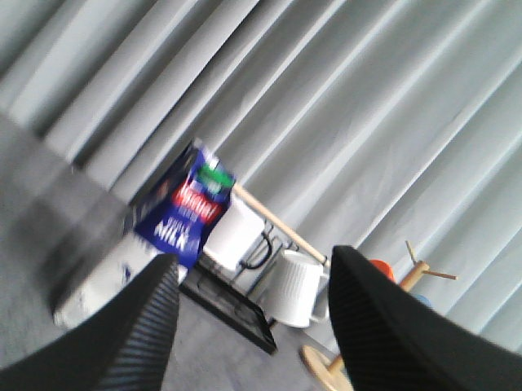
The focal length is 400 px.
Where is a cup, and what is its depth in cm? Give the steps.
Position in the image: (296, 277)
Endpoints: (292, 326), (309, 256)
Apparent span = √((309 - 292)² + (326 - 256)²) = 72 px
True span ≈ 11.4 cm
Depth = focal length · true span / apparent span = 400 · 11.4 / 72 = 63.3 cm
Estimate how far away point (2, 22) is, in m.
0.652
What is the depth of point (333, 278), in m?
0.112
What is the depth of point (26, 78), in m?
0.658
